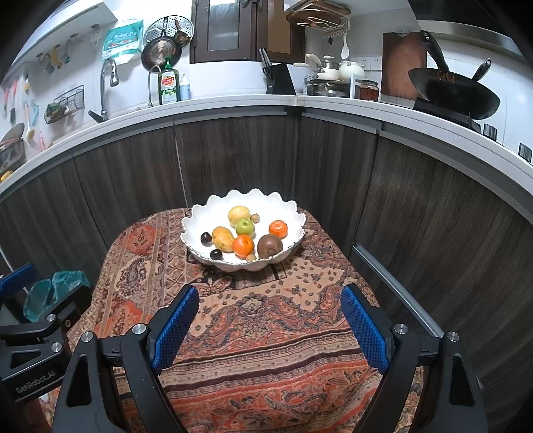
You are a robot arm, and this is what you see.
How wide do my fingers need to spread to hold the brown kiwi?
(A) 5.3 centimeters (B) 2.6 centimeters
(A) 5.3 centimeters
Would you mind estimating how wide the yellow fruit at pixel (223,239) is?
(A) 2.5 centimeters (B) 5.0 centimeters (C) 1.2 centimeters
(B) 5.0 centimeters
